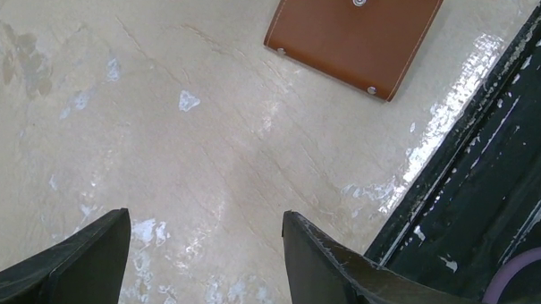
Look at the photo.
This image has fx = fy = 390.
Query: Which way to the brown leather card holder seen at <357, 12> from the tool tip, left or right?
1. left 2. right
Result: 2
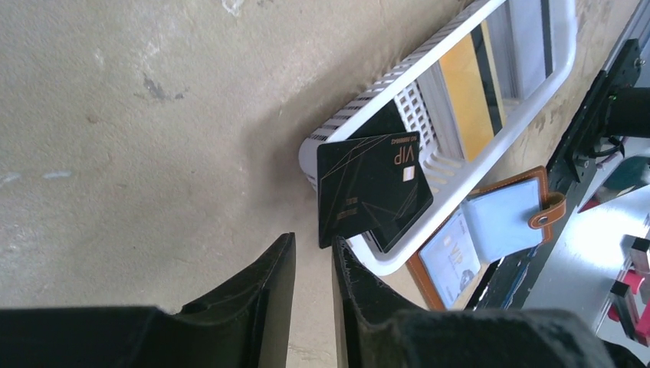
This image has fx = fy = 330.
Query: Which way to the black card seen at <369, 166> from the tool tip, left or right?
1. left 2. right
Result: 2
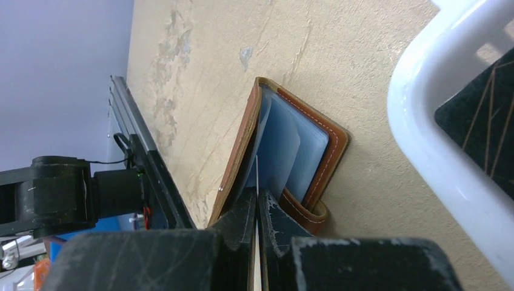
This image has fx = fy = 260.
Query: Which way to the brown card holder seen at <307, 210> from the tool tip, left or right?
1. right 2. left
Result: 1
